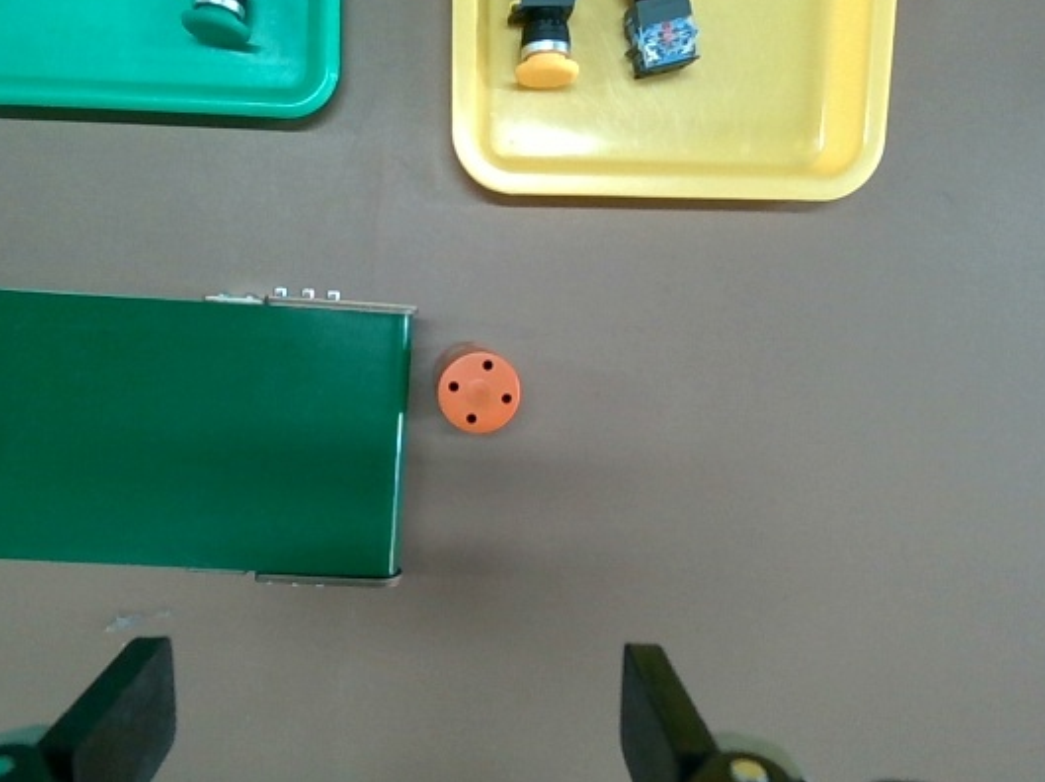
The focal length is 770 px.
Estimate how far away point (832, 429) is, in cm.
51.3
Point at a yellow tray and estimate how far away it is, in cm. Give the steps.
Pixel: (777, 115)
Opposite edges: (453, 53), (891, 53)
Span in the image = 891 - 453 = 438 px
Physical span ≈ 26.5 cm
Distance = focal length * physical span / span in the image = 770 * 26.5 / 438 = 46.6 cm
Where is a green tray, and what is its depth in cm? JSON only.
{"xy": [36, 6], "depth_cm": 44.9}
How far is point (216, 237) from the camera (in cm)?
47.3
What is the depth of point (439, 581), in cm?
51.0
